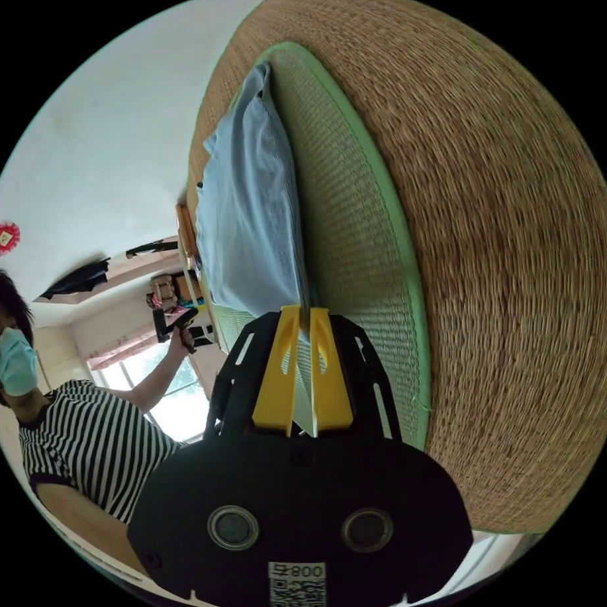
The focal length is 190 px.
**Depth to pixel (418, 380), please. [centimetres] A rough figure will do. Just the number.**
12

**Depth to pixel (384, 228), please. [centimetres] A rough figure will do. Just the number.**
11

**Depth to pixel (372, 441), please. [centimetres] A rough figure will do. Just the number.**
5

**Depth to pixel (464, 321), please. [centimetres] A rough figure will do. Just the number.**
9

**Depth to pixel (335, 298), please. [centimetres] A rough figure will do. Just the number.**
17

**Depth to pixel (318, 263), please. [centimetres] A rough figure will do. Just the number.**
17

